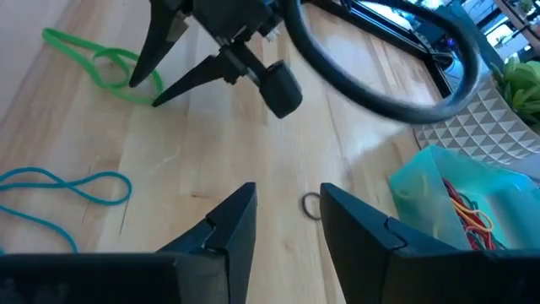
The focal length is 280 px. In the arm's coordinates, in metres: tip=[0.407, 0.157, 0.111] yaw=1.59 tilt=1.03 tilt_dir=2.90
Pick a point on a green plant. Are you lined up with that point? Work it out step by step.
Green plant: at (518, 79)
Where the gripper would land if it went straight down: (214, 265)
Error right in the picture: about 0.344 m
Error up in the picture: about 0.235 m
Picture right, in the arm's axes = (cos(yaw), sin(yaw)) = (cos(1.59), sin(1.59)) = (-0.019, 1.000)
Picture up, in the arm's axes = (-sin(yaw), cos(yaw)) = (-1.000, -0.019)
Move = error right * picture right + error up * picture up = 0.344 * (-0.019, 1.000) + 0.235 * (-1.000, -0.019) = (-0.242, 0.340) m
Goal = tip + move = (0.407, 0.157) + (-0.242, 0.340) = (0.165, 0.497) m
Distance to move = sqrt((-0.242)^2 + 0.340^2) = 0.417 m
Lined up (within 0.02 m)? 0.417 >= 0.02, so no
